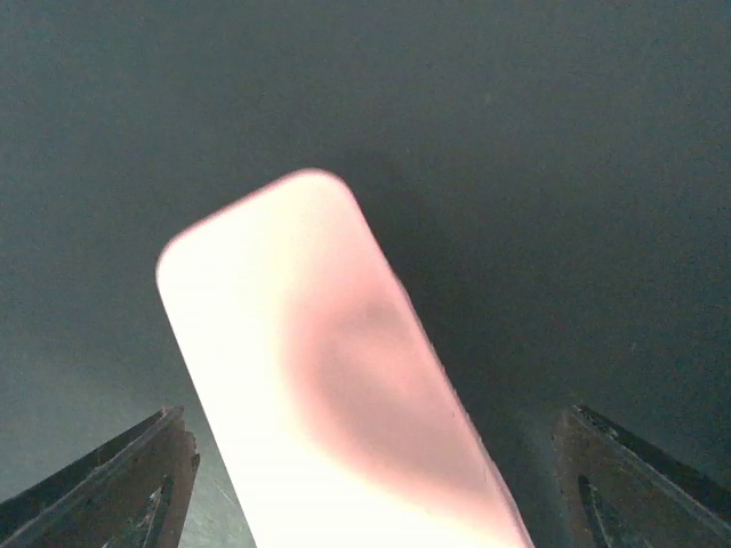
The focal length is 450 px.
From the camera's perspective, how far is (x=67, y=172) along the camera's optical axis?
189mm

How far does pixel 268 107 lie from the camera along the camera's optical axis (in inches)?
7.02

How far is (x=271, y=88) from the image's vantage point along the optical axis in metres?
0.179

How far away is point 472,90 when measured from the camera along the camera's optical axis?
0.166 m

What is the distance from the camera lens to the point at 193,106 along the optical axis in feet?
0.604

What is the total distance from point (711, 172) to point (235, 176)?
16.9 cm

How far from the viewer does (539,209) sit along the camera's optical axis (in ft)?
0.510

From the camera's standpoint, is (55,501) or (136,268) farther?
(136,268)

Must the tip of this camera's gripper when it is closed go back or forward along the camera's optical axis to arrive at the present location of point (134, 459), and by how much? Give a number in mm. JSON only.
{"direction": "back", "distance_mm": 18}

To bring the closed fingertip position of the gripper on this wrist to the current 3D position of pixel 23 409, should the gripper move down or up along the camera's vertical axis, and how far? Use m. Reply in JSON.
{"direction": "down", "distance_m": 0.020}

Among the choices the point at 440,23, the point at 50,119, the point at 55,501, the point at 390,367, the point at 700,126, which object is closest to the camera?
the point at 55,501

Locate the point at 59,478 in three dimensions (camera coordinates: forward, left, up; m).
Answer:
(0.065, 0.045, -0.030)

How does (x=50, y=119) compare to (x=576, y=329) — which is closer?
(x=576, y=329)

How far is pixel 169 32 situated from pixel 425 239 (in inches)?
5.66

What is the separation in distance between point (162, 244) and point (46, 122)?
8.4cm

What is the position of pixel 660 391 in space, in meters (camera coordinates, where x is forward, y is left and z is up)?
(0.141, -0.096, -0.037)

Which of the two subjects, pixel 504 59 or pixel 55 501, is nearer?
pixel 55 501

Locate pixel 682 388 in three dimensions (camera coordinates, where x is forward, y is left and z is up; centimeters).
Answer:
(14.0, -10.2, -3.6)

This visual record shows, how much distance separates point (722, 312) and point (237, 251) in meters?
0.156

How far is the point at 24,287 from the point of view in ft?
0.605

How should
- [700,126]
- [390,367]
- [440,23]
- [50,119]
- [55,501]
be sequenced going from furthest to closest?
1. [50,119]
2. [440,23]
3. [700,126]
4. [390,367]
5. [55,501]

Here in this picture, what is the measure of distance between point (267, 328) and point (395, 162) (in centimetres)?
7.8

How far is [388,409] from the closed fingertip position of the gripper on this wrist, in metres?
0.034

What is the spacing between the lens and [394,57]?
173 millimetres

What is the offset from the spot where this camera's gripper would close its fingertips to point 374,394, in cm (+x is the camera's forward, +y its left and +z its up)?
(3.4, -0.1, -0.1)

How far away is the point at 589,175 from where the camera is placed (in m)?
0.155

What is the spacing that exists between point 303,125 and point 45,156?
116 millimetres
